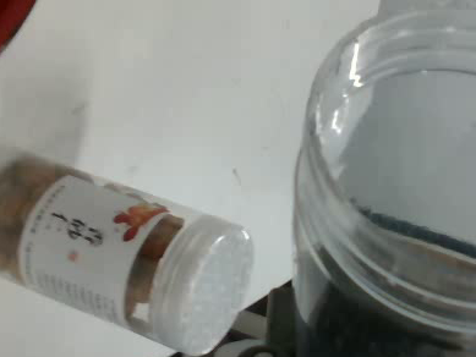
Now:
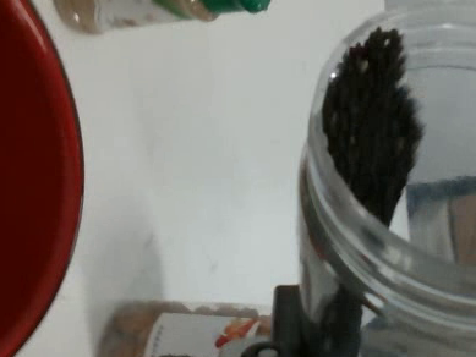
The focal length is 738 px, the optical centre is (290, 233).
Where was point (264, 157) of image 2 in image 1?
[219, 91]
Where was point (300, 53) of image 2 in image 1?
[287, 11]
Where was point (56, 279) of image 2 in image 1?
out of view
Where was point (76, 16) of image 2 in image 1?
out of view
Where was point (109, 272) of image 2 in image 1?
[27, 117]
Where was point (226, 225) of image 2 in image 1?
[159, 136]
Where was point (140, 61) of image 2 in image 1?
out of view
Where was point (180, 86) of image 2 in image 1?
out of view
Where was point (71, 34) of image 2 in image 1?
out of view
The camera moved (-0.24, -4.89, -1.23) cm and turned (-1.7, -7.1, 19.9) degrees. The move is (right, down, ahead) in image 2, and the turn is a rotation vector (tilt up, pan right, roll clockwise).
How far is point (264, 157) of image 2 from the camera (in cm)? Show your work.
Same point in image 1: (219, 91)
Lens distortion: small
Without the rotation = (219, 91) rotated by (1.7, 7.1, -19.9) degrees = (261, 87)
Parallax in y = 87 - 157 = -70 px
Pixels from centre = 87 - 233 = -146 px
Depth = (focal length * move down - pixels from centre * move ahead) / parallax = (738 * (-4.89) - (-146) * (-1.23)) / (-70) = (-3608.82 - 179.58) / (-70) = -3788.4 / (-70) = 54.1 cm
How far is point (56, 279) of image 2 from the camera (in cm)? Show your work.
Same point in image 1: out of view, so can't triangulate
Estimated depth: about 27.6 cm
